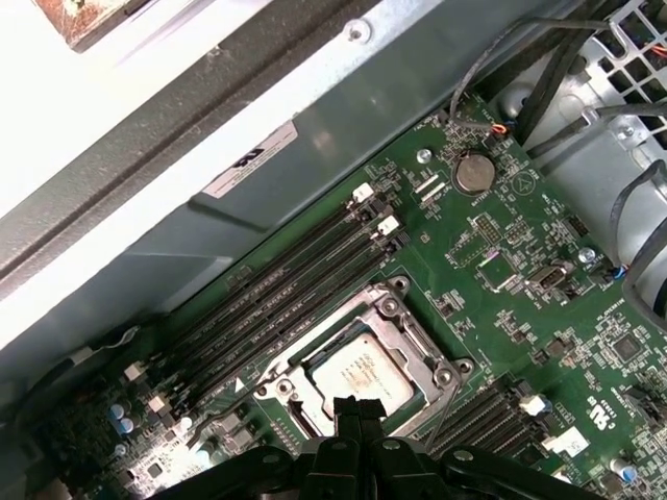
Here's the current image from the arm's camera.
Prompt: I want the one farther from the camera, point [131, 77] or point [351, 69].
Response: Point [131, 77] lies farther out.

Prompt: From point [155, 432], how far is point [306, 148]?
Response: That's roughly 181 mm.

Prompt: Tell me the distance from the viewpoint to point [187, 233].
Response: The camera is 133 mm from point [187, 233].

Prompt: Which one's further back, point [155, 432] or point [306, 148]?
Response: It would be point [155, 432].

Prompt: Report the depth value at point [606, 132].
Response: Its depth is about 231 mm.

